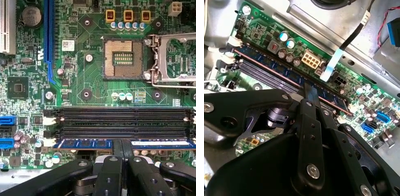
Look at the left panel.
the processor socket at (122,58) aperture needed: 3.9 cm
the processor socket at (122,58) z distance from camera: 20.2 cm
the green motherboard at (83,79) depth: 20.3 cm
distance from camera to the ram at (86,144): 18.8 cm
